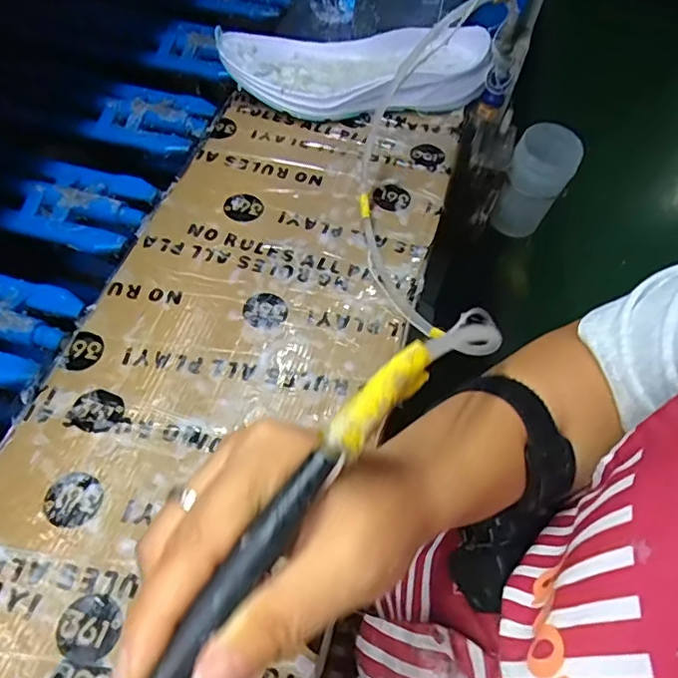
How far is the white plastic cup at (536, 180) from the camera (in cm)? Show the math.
Edge pixels: (565, 126), (503, 235)
Real size ≈ 15.6 cm
Apparent size = √((565 − 503)² + (235 − 126)²) = 125 px
Focal length ≈ 560 px
Depth = focal length × real size / apparent size = 560 × 15.6 / 125 = 69.9 cm
